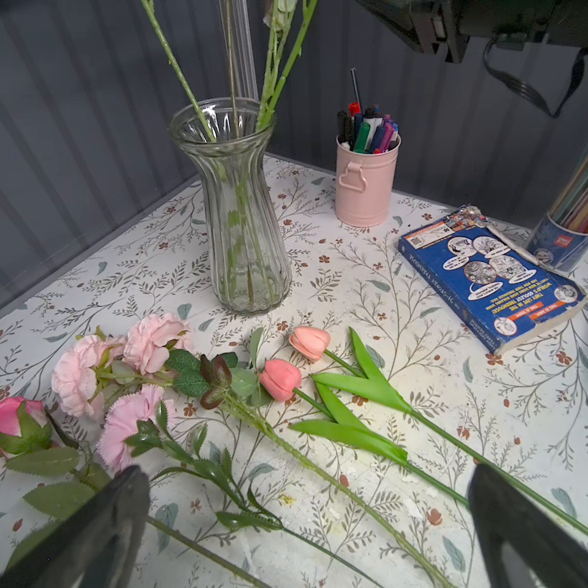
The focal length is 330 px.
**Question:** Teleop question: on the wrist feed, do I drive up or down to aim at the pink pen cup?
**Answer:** up

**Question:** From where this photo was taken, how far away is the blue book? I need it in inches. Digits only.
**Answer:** 15.7

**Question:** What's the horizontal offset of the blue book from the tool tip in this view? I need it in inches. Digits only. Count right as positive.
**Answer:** +9.7

